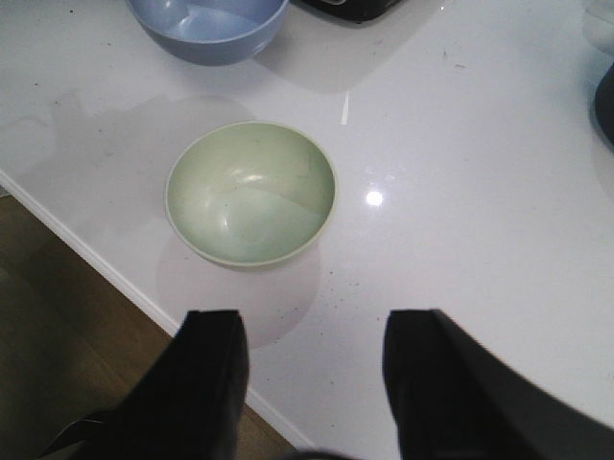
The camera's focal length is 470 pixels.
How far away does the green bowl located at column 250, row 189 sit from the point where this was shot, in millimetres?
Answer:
411 millimetres
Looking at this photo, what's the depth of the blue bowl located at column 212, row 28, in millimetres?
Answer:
481 millimetres
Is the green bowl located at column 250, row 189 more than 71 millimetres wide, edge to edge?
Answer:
yes
